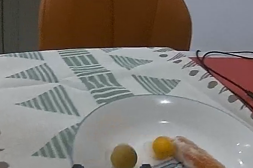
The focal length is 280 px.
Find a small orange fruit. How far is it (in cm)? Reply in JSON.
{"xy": [163, 147], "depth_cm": 28.1}
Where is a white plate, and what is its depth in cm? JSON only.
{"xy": [191, 114], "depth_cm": 32.2}
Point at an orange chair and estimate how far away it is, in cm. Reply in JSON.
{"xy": [114, 5], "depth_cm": 78.0}
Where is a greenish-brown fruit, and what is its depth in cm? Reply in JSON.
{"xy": [124, 159], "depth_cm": 25.3}
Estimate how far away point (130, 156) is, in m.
0.254
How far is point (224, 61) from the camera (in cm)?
58.1
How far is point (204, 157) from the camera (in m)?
0.264
